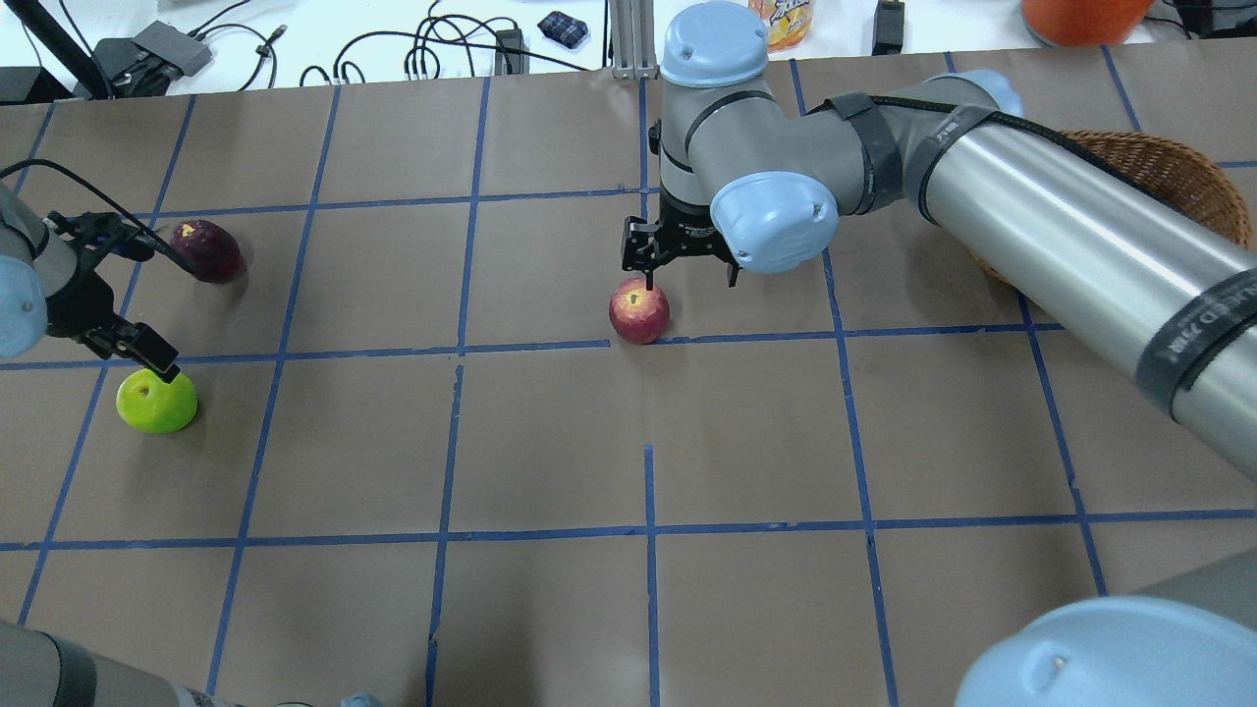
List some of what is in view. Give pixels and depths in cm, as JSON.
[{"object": "black power adapter", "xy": [889, 17], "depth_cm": 117.5}, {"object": "orange bucket with lid", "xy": [1061, 24], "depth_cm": 110.9}, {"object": "aluminium frame post", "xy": [632, 22], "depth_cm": 97.6}, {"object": "black cable bundle", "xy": [508, 42], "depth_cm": 118.6}, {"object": "grey box device", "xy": [187, 54], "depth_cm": 122.8}, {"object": "dark checkered pouch", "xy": [568, 31], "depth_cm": 121.0}]
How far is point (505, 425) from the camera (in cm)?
84.8
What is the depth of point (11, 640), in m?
0.315
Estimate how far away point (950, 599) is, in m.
0.740
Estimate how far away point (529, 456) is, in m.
0.830
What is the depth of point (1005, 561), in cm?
75.3
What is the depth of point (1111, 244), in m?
0.335
